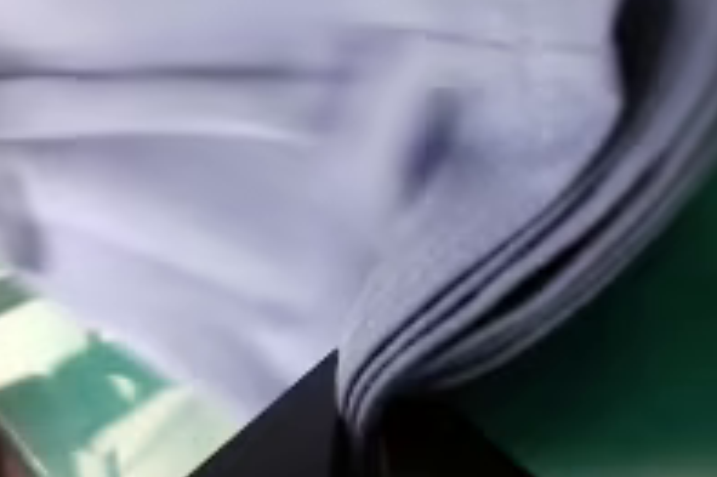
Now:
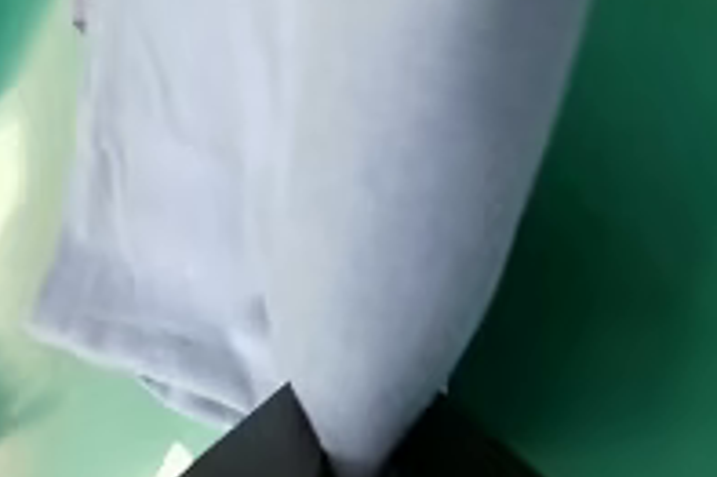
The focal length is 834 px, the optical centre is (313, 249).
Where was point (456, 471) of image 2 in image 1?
on the gripper
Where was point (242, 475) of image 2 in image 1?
on the gripper
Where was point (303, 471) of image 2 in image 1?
on the gripper
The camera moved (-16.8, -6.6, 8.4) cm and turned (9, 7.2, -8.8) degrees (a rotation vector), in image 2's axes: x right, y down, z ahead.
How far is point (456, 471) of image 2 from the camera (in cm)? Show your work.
In image 1: it moves with the camera, so can't triangulate
Depth ~ 11.4 cm
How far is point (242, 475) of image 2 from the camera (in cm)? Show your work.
In image 1: it moves with the camera, so can't triangulate
Depth ~ 11.2 cm
